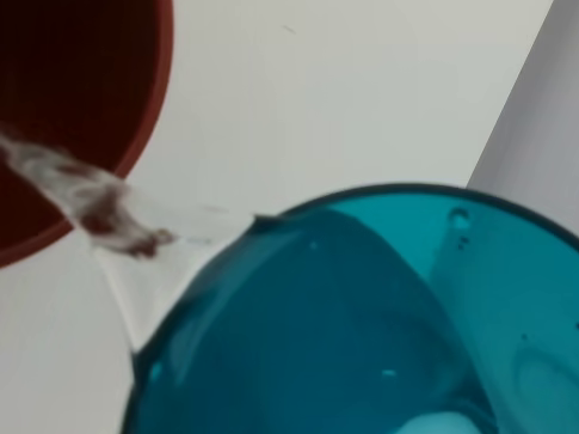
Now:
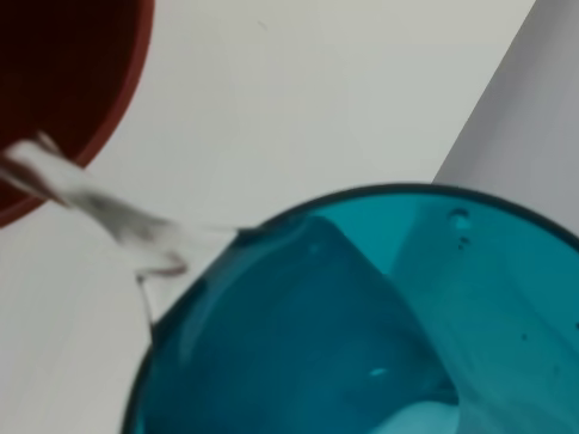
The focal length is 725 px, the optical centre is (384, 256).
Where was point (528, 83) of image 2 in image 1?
[565, 59]
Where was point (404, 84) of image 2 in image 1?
[437, 73]
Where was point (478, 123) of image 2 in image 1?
[517, 105]
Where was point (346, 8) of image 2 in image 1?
[372, 3]
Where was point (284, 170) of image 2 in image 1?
[324, 171]
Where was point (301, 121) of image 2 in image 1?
[336, 120]
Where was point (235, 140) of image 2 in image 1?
[273, 145]
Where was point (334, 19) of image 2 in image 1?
[361, 15]
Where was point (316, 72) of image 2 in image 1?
[348, 70]
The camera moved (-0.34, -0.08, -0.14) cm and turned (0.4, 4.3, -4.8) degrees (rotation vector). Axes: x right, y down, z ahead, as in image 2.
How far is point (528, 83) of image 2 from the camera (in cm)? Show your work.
Match in image 1: (565, 59)
Lens distortion: small
Without the rotation = (565, 59) rotated by (-0.4, -4.3, 4.8) degrees = (523, 81)
Disparity in x = 523 − 528 = -5 px, too small to triangulate
Depth ≈ 45.4 cm
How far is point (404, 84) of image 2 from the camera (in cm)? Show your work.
Match in image 1: (437, 73)
Lens distortion: small
Without the rotation = (437, 73) rotated by (-0.4, -4.3, 4.8) degrees = (397, 82)
Disparity in x = 397 − 404 = -7 px, too small to triangulate
Depth ≈ 35.5 cm
